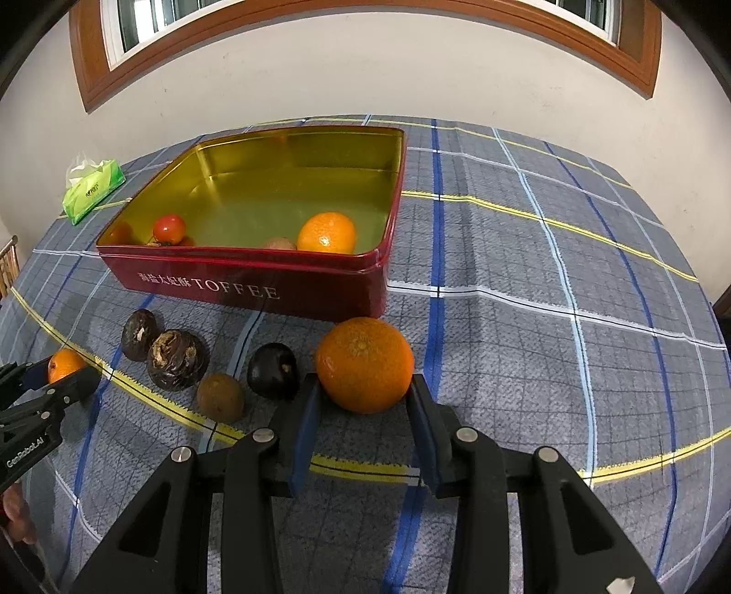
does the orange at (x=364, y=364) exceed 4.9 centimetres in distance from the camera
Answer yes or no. Yes
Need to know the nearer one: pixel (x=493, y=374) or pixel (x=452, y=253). Pixel (x=493, y=374)
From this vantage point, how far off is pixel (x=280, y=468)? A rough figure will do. 7 centimetres
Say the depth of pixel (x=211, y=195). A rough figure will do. 25 centimetres
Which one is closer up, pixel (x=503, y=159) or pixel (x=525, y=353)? Pixel (x=525, y=353)
